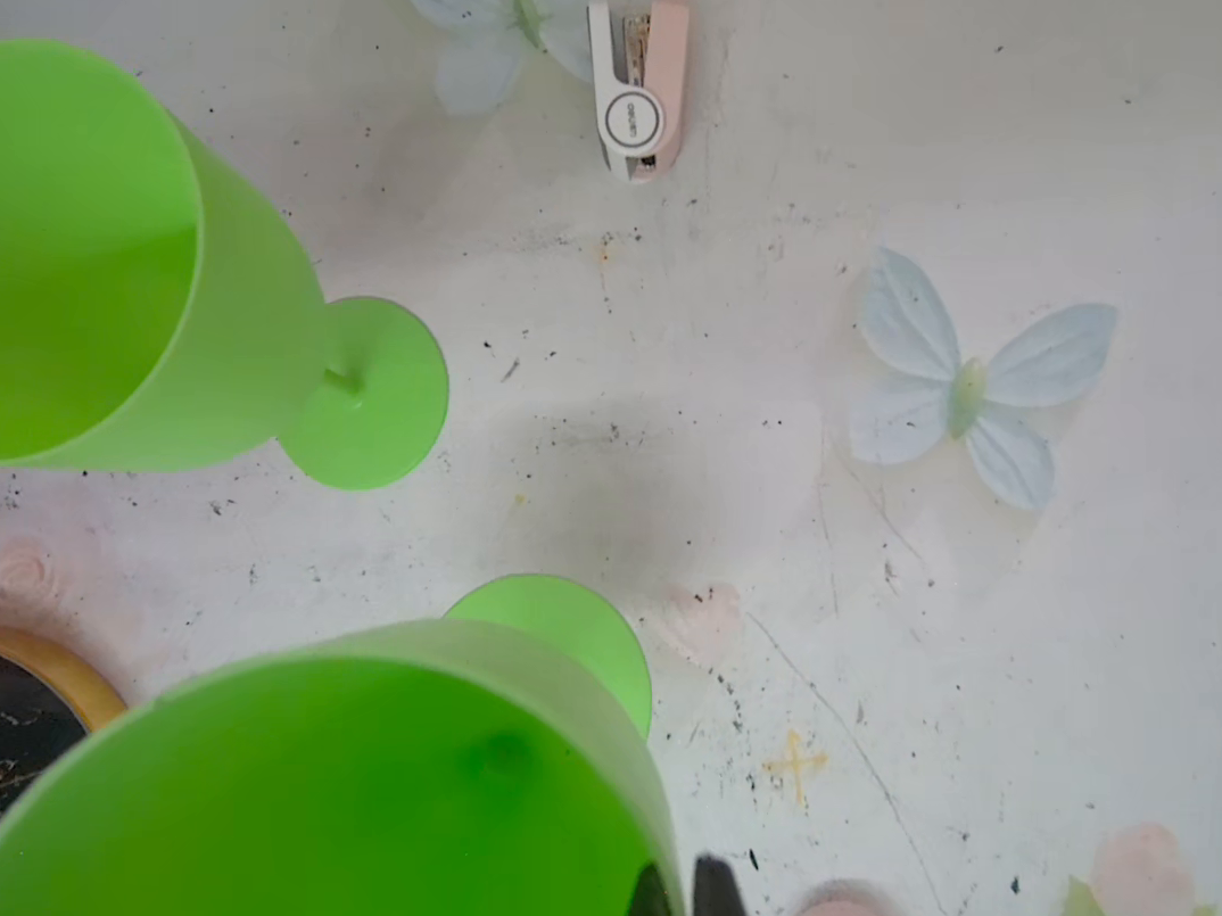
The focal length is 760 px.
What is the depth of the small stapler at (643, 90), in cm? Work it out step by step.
Real size ≈ 3.5 cm
Edges: (594, 89), (682, 91)
Apparent size = √((682 − 594)² + (91 − 89)²) = 88 px
Depth = focal length × real size ÷ apparent size = 760 × 3.5 ÷ 88 = 30.2 cm
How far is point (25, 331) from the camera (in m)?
0.19
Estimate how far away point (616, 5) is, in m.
0.33
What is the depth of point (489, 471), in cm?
31.7
